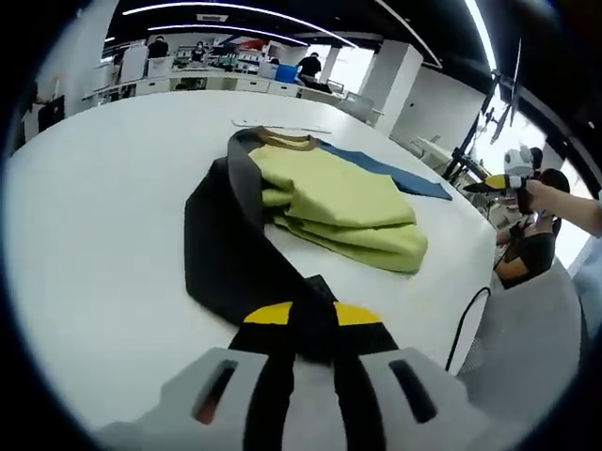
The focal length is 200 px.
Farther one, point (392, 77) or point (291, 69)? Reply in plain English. It would be point (392, 77).
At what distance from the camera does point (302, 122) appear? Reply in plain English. 0.55 m or so.
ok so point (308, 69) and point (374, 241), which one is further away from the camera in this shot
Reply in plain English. Point (308, 69) is farther.
